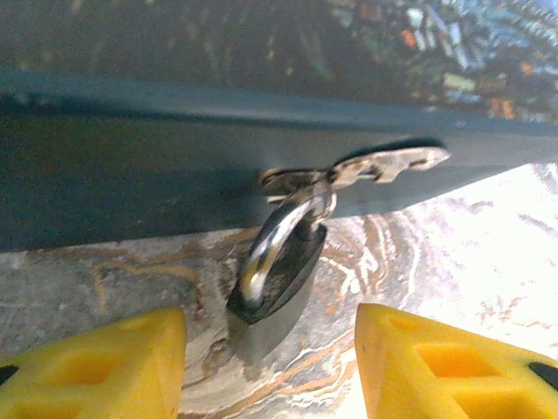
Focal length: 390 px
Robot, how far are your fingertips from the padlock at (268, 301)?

around 0.5 inches

